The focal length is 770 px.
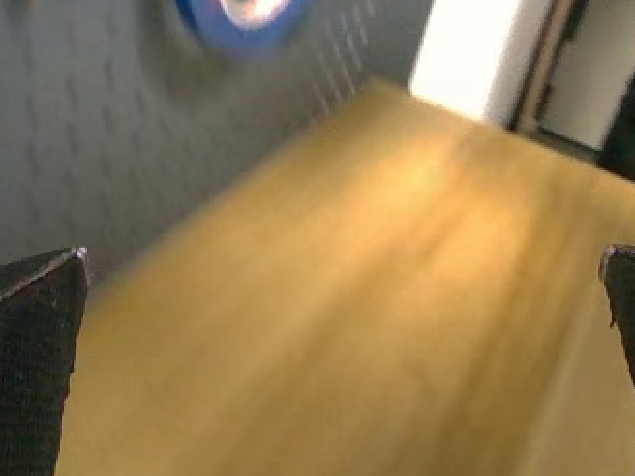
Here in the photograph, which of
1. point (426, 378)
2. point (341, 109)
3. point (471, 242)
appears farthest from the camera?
point (341, 109)

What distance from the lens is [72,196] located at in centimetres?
37.5

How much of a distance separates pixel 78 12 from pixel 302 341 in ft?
0.666

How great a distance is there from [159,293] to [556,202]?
1.036 feet

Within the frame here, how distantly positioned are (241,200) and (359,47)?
223 mm

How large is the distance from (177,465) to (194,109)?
0.206 meters

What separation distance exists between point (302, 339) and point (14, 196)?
16.6 centimetres

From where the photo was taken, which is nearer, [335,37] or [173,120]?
[173,120]

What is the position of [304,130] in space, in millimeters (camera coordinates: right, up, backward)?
(-11, 81, -579)

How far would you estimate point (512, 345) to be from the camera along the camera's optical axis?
441 mm

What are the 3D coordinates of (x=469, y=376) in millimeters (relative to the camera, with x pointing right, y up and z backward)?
(80, -74, -415)

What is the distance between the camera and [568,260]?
1.704 ft

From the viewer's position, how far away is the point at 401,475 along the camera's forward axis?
35.8 centimetres

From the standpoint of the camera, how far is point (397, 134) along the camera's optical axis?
23.82 inches

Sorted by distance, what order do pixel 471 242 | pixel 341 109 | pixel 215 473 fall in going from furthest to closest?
pixel 341 109
pixel 471 242
pixel 215 473

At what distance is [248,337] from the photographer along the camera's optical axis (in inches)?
15.99

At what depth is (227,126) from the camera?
499mm

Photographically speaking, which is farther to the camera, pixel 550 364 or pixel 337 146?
pixel 337 146

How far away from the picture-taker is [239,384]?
38.3cm

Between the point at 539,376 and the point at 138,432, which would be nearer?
the point at 138,432

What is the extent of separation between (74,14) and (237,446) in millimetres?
205

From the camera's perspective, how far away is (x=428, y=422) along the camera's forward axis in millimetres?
386

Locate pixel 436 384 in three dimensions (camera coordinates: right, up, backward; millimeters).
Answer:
(61, -76, -406)
